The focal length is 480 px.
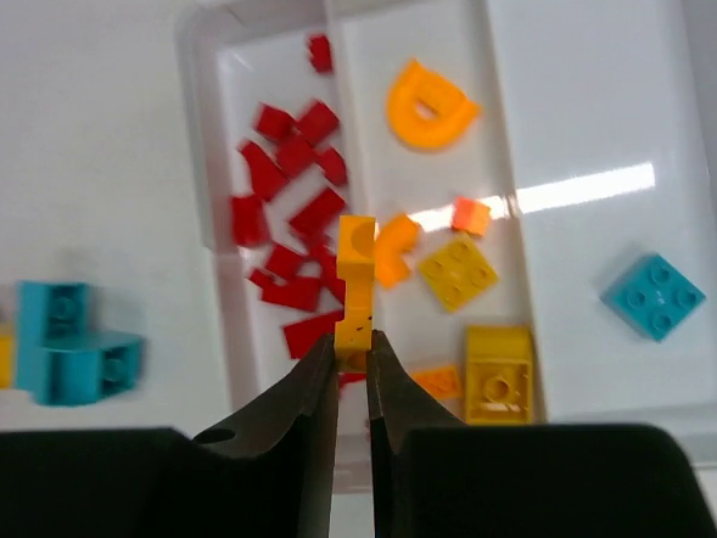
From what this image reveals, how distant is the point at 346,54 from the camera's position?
0.920 ft

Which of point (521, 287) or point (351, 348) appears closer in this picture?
point (351, 348)

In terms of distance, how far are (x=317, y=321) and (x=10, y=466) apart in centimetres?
21.8

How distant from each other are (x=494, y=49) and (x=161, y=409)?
0.299 metres

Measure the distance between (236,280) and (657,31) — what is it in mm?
263

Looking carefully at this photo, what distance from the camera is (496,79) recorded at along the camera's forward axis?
0.262m

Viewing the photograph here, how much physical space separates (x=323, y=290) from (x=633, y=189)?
17.5 cm

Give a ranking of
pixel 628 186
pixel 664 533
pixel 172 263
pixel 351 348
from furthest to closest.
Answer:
pixel 172 263, pixel 628 186, pixel 351 348, pixel 664 533

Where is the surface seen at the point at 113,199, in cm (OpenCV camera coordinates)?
(-16.2, -4.6, 32.1)

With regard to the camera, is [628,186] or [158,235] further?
[158,235]

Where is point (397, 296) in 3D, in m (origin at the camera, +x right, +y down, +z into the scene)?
(0.022, 0.016, 0.270)

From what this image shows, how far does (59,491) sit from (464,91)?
27.1cm

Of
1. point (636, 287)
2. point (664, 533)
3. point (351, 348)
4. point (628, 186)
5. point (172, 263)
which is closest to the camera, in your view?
point (664, 533)

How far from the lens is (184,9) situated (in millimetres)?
310

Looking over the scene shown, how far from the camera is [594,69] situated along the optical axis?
0.828 ft

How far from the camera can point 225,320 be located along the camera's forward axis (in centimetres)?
26.3

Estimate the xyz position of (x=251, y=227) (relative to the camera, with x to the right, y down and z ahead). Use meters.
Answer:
(-0.061, -0.024, 0.275)

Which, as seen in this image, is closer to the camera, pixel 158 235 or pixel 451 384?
pixel 451 384

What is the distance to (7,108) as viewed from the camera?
1.114 feet

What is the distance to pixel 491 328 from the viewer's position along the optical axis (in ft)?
0.827

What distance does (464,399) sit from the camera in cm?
25.5

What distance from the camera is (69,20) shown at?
32.8 cm

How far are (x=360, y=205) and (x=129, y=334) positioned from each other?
17.7cm
